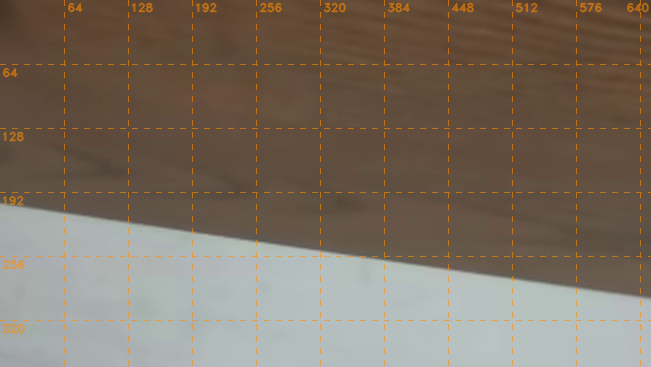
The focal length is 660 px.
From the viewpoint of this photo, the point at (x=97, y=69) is 412 millimeters away.
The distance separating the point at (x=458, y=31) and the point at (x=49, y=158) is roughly 354 millimeters.
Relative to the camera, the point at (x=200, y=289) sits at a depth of 595 millimeters.
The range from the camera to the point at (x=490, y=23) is 335 millimeters.
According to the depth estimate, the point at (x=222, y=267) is 607 millimeters from the camera.
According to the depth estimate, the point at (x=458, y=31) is 344 millimeters from the camera.
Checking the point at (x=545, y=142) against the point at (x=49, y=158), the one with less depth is the point at (x=545, y=142).
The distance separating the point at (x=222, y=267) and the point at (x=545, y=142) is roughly 316 millimeters.
